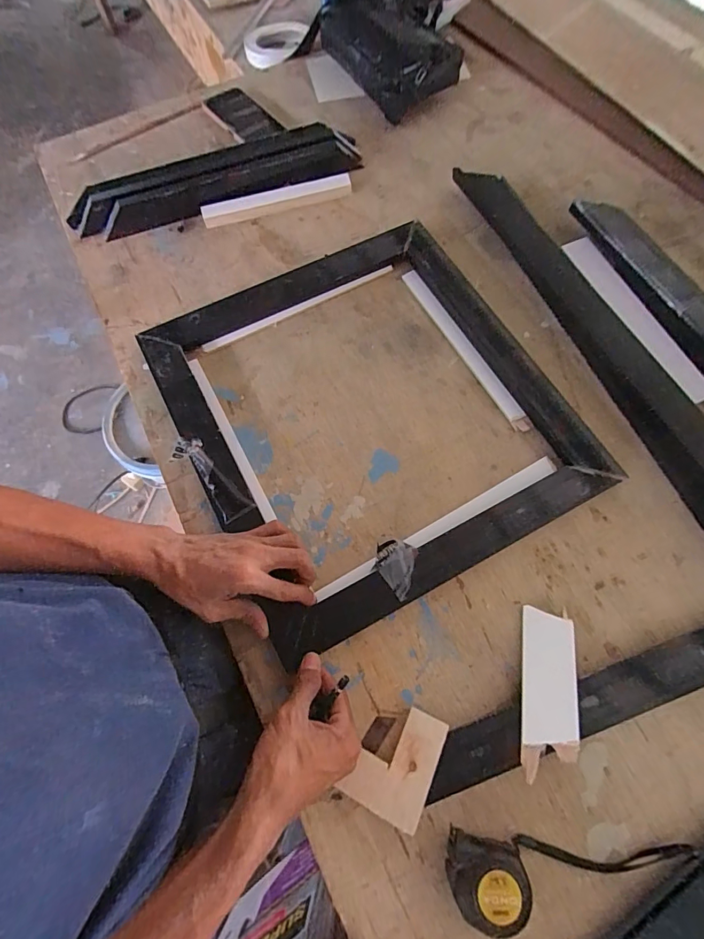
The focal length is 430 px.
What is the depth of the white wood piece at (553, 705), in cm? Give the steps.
Edges: (530, 605), (530, 785)
Real size ≈ 17.5 cm
Apparent size = 785 - 605 = 180 px
Distance from the camera = focal length · real size / apparent size = 430 · 17.5 / 180 = 41.8 cm
